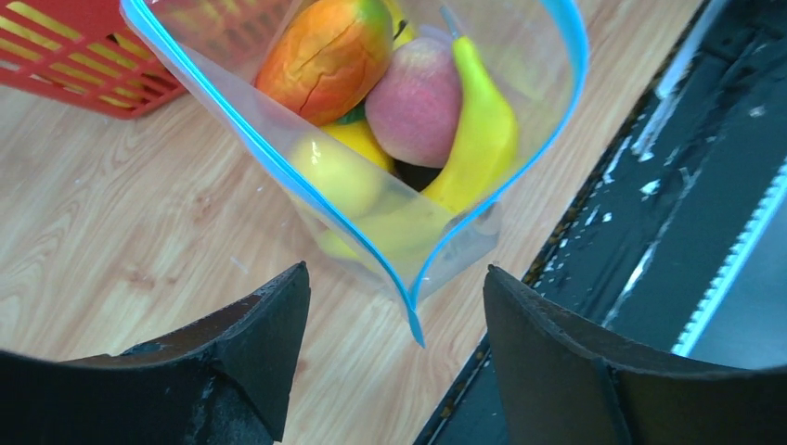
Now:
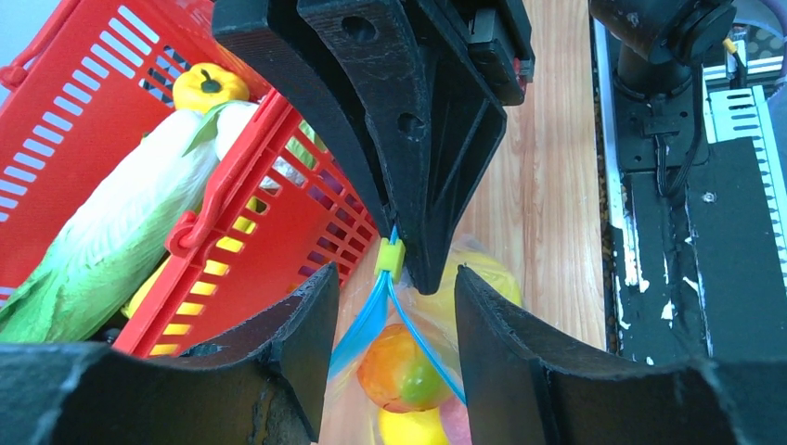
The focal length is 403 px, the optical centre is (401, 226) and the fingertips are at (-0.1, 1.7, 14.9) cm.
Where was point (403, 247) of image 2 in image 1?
out of view
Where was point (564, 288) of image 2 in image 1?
[577, 123]
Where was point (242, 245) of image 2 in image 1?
out of view
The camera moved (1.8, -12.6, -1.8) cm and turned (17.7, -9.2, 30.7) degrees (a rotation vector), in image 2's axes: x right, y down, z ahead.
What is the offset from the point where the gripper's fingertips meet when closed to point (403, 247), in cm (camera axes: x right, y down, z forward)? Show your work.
Same point in image 1: out of view, so can't triangulate
Depth by eye ≈ 14.6 cm
Right of the camera = (x - centre x) × depth / focal length = (403 - 401) × 14.6 / 403 = 0.1 cm
Down from the camera = (y - centre y) × depth / focal length = (247 - 226) × 14.6 / 403 = 0.8 cm
Offset = (right, down, depth) - fingertips = (0.1, 0.8, 14.6) - (-0.1, 1.7, 14.9) = (0.2, -0.9, -0.3) cm
Between the fingers? maybe
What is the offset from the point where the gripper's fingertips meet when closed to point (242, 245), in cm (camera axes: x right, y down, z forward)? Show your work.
Same point in image 1: out of view, so can't triangulate
Depth by eye ≈ 27.0 cm
Right of the camera = (x - centre x) × depth / focal length = (242 - 401) × 27.0 / 403 = -10.7 cm
Down from the camera = (y - centre y) × depth / focal length = (245 - 226) × 27.0 / 403 = 1.3 cm
Offset = (right, down, depth) - fingertips = (-10.7, 1.3, 27.0) - (-0.1, 1.7, 14.9) = (-10.6, -0.4, 12.1) cm
Between the fingers? no
